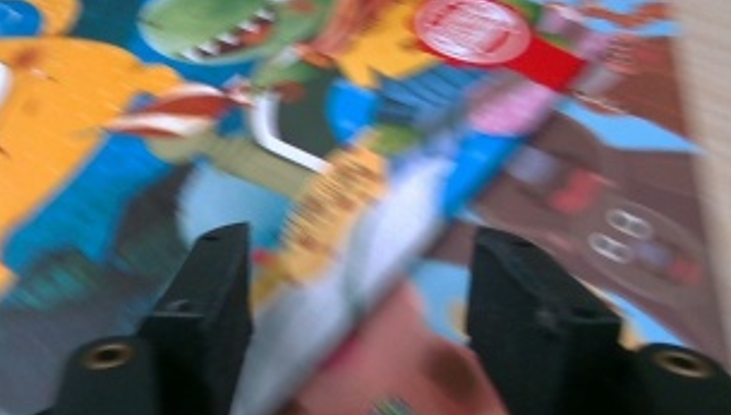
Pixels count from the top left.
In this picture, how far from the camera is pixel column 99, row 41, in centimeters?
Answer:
15.5cm
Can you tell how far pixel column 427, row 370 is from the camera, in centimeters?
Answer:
11.3cm
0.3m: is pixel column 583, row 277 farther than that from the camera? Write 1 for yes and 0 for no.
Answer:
0
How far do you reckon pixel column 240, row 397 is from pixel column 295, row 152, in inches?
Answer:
2.5in
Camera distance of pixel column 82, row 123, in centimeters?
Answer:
13.7cm
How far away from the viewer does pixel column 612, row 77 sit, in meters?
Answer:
0.169m
